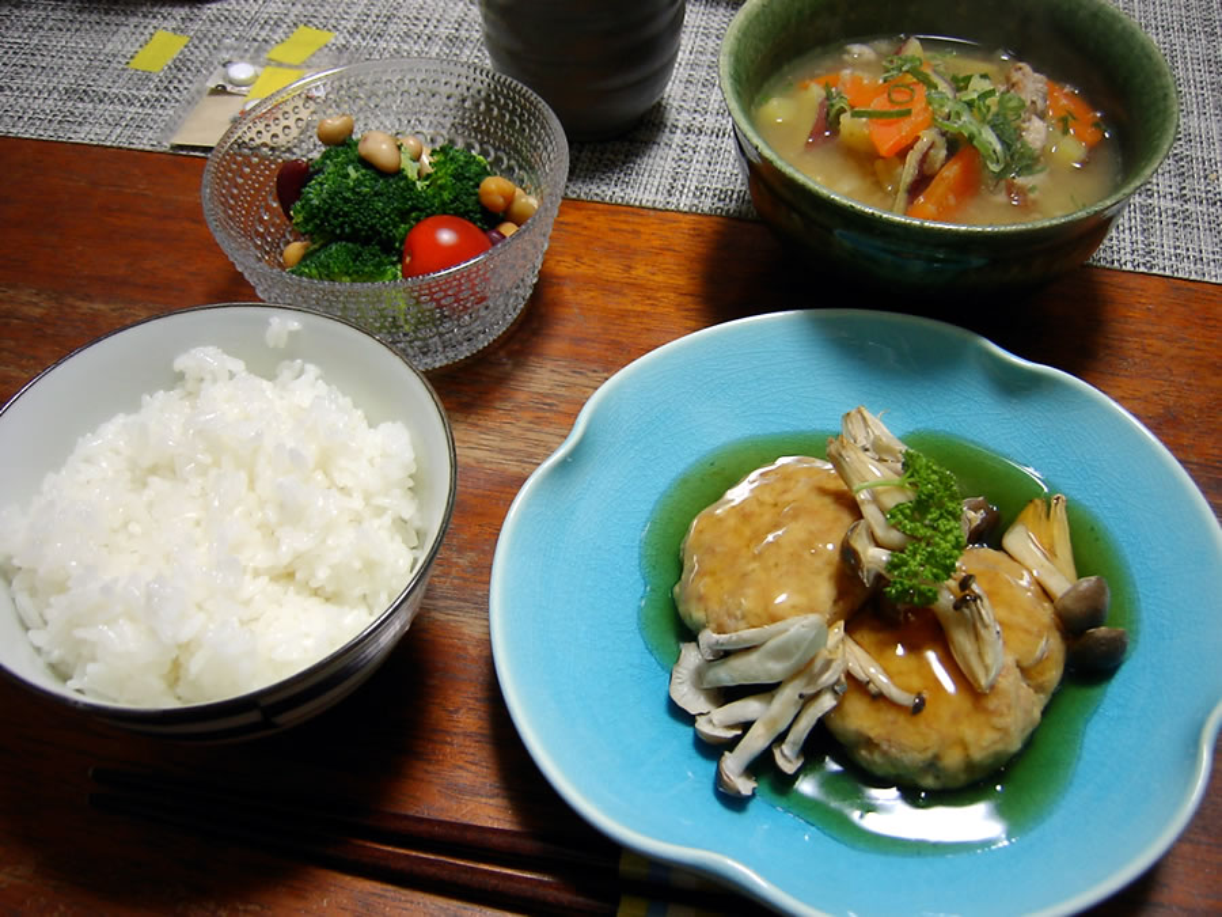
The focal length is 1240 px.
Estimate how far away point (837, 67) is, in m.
0.449
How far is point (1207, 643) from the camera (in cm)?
32.7
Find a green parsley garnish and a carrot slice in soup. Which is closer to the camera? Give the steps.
Green parsley garnish: at (923, 530), depth: about 32.3 cm
Carrot slice in soup: at (949, 188), depth: about 40.5 cm
Depths: 32.3 < 40.5
Closer: green parsley garnish
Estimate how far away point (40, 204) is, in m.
0.483
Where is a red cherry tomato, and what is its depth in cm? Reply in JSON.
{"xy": [441, 245], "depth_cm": 40.7}
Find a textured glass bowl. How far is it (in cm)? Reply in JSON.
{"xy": [433, 118], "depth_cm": 46.9}
